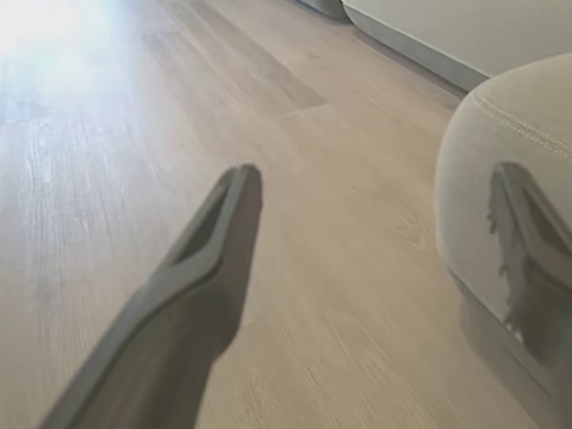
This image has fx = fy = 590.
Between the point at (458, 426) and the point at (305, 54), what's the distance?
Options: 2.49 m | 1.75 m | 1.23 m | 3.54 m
1.23 m
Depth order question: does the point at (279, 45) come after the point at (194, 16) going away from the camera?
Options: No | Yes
No
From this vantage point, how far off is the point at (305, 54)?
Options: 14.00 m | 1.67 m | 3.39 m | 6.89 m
1.67 m
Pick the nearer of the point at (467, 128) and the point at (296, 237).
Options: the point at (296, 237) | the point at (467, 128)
the point at (467, 128)
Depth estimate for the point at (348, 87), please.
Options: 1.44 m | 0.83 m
1.44 m
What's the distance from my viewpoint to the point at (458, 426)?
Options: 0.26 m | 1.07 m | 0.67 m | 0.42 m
0.67 m
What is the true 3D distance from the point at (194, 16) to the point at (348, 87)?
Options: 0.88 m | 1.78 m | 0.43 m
0.88 m
